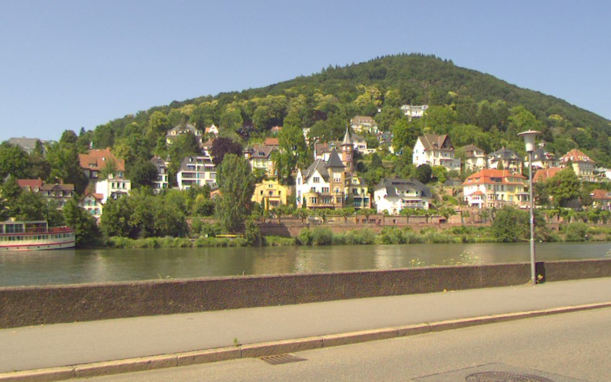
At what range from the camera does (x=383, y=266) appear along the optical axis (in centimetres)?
1250

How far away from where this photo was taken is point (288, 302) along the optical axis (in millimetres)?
10656

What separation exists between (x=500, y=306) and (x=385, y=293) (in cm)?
253

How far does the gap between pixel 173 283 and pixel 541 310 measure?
687 cm

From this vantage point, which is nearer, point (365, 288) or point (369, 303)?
point (369, 303)

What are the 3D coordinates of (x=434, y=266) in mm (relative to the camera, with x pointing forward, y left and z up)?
(13358, -3063, -1740)

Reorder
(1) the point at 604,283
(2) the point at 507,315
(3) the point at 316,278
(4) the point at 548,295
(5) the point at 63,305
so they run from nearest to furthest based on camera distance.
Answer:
(5) the point at 63,305, (2) the point at 507,315, (3) the point at 316,278, (4) the point at 548,295, (1) the point at 604,283

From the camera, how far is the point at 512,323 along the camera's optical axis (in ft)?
30.8

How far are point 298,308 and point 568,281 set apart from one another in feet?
28.5

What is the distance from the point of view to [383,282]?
40.9 feet

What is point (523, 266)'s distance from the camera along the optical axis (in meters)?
15.3

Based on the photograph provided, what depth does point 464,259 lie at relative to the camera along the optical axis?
14505 mm

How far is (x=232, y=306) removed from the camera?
10.2 metres

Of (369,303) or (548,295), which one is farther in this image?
(548,295)

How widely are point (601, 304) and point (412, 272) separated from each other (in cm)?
384

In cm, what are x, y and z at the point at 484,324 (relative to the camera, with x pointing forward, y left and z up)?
(926, -296, -212)

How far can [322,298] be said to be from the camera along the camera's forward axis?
1132cm

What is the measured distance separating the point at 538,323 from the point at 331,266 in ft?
14.2

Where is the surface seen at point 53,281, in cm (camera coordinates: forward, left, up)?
(874, 411, -141)

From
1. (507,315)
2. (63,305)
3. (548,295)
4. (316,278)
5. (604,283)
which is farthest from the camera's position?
(604,283)

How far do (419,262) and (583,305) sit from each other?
3649 millimetres

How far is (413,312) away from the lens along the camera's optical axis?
9598 mm

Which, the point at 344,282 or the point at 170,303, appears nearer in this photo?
the point at 170,303
